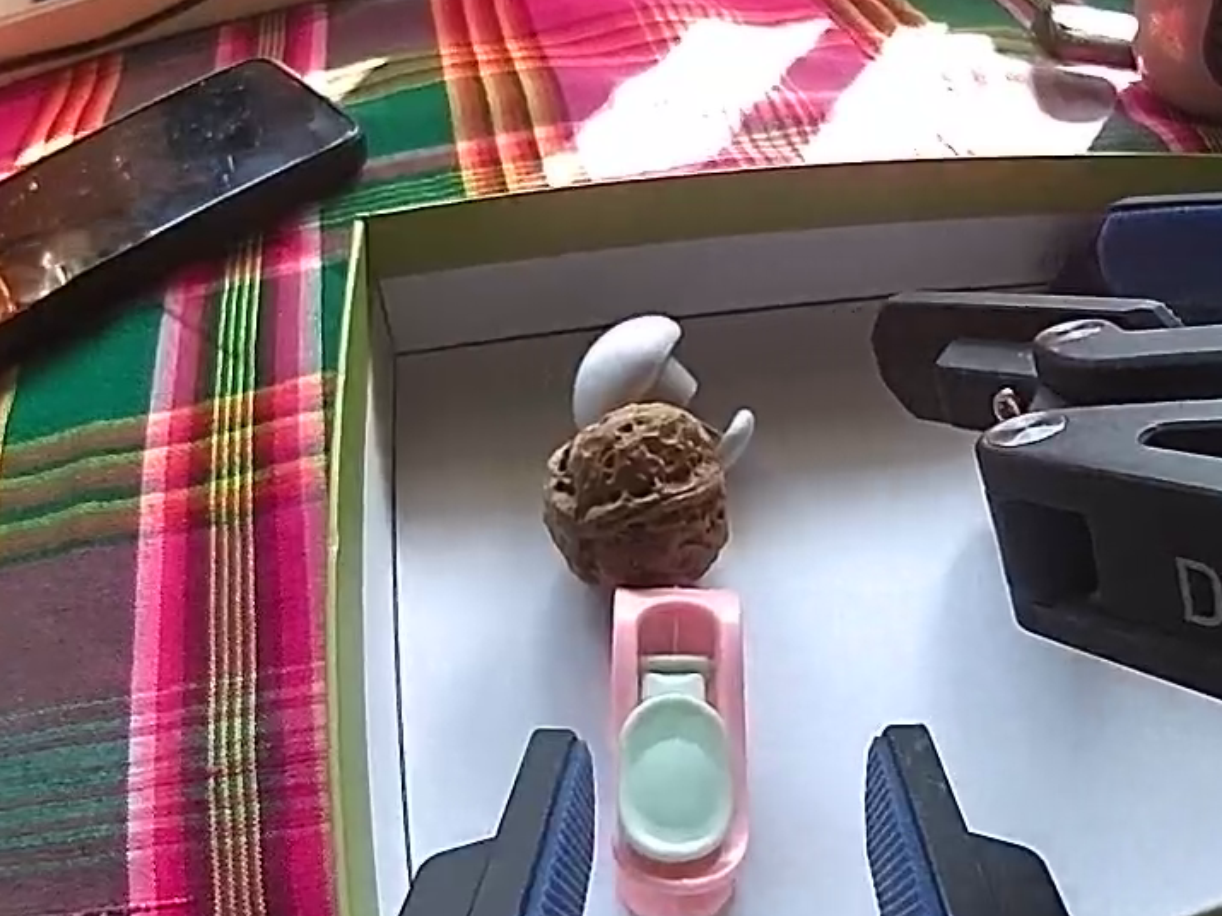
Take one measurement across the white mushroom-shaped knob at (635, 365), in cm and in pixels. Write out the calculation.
Real size ≈ 1.8 cm
Endpoints: (573, 379), (677, 357)
Apparent size = √((677 − 573)² + (379 − 357)²) = 106 px
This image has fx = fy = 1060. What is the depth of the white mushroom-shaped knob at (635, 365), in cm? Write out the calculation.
Depth = focal length × real size ÷ apparent size = 1060 × 1.8 ÷ 106 = 18.0 cm
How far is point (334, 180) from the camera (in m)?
0.24
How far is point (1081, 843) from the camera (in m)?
0.15
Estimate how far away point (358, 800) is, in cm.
11.7
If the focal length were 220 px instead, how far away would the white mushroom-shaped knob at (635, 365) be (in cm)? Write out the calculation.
Depth = focal length × real size ÷ apparent size = 220 × 1.8 ÷ 106 = 3.7 cm
